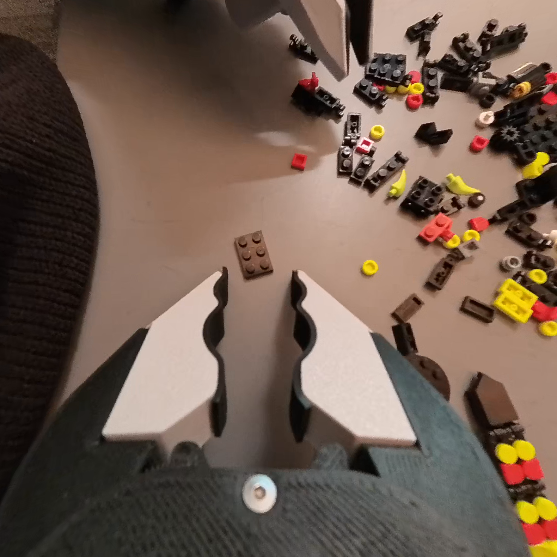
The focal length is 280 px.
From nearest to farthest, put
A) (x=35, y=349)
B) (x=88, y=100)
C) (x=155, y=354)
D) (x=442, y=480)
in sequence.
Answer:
(x=442, y=480)
(x=155, y=354)
(x=35, y=349)
(x=88, y=100)

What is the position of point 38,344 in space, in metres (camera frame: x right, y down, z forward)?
(-0.117, 0.033, 0.128)

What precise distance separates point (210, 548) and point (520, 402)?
0.169 meters

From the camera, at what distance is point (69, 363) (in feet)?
0.466

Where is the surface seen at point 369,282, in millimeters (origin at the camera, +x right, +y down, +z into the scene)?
(48, 3, 160)

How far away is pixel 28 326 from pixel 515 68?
314 millimetres

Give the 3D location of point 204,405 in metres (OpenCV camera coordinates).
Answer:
(-0.018, 0.031, 0.066)

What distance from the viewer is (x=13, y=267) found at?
0.124 m

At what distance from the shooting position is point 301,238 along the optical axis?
0.541 ft

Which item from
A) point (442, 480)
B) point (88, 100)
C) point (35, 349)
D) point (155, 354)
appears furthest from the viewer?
point (88, 100)

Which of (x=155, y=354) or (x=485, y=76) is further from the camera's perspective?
(x=485, y=76)

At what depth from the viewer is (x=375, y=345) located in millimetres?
88

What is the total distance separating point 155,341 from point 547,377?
187 mm

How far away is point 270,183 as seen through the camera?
173 millimetres

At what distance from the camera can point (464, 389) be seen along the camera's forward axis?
5.76 inches

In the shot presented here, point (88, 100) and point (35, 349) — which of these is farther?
point (88, 100)

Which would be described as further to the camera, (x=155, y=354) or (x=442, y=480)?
(x=155, y=354)

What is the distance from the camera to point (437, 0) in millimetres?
210

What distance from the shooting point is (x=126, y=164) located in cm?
17.3

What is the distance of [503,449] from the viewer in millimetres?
131

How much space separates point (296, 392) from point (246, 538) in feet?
0.111

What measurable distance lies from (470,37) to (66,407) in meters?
0.289

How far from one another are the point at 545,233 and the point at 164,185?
8.52 inches
